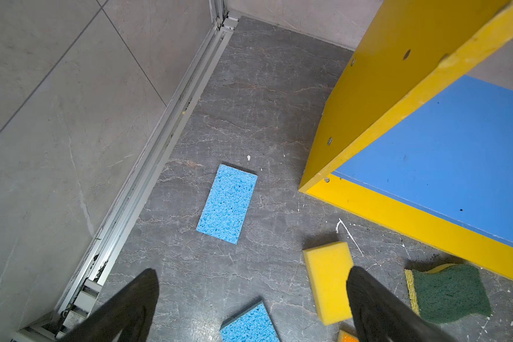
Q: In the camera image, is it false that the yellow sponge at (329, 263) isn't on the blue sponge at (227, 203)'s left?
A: no
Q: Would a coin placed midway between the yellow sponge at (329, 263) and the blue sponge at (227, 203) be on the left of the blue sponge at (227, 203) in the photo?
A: no
